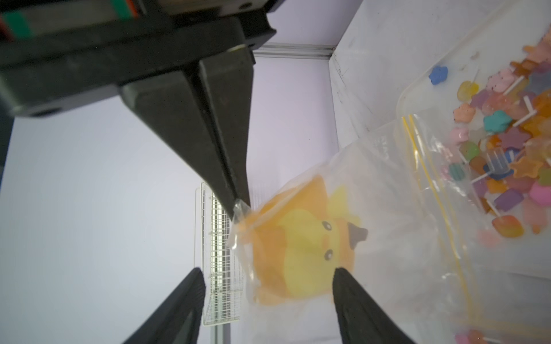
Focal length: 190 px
- What move in the gripper's own frame would carry the fingertips to the ziploc bag at x=496, y=308? Answer in a sentence.
- That's 27.7 cm right, 16.3 cm down and 7.6 cm forward.
